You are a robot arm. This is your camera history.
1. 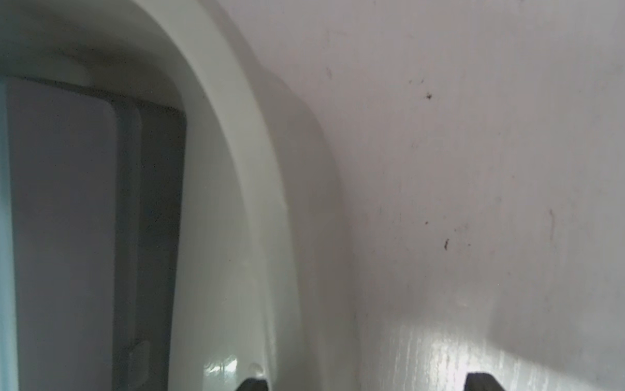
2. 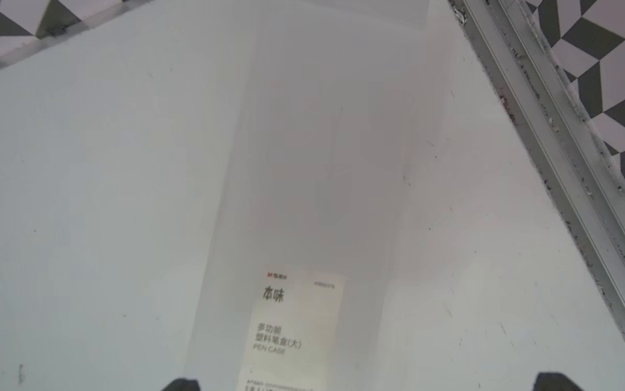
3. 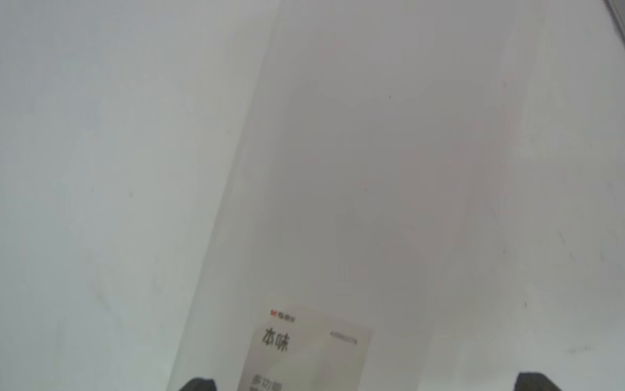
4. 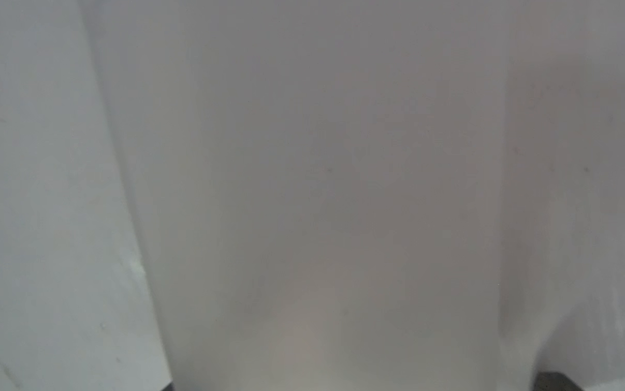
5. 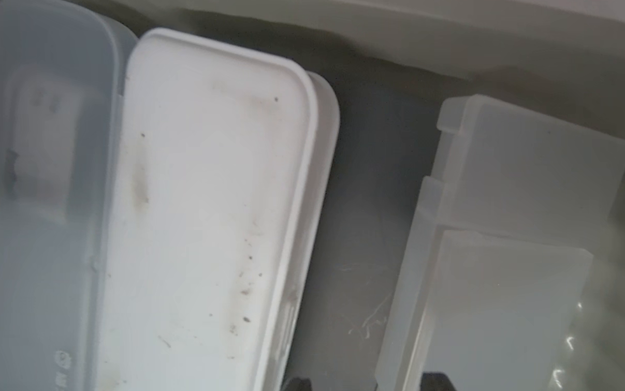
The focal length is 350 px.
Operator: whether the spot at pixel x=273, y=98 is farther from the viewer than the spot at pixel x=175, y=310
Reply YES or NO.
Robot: NO
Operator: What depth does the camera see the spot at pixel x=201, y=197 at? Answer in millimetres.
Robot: 144
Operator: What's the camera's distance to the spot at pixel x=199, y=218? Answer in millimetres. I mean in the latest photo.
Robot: 145
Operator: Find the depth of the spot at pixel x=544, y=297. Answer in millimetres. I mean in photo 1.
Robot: 97
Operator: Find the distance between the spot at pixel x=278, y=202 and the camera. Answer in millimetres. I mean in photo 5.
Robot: 131
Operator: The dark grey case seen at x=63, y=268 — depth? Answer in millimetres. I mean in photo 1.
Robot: 140
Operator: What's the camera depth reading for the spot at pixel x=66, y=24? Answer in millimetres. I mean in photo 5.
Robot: 164
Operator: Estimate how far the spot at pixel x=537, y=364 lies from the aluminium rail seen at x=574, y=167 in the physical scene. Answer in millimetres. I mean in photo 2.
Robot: 132
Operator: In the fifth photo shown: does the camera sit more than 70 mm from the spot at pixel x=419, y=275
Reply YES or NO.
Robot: YES
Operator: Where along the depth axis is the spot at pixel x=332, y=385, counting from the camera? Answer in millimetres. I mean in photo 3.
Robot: 123
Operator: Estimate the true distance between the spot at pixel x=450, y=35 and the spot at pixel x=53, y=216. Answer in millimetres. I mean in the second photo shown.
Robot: 231
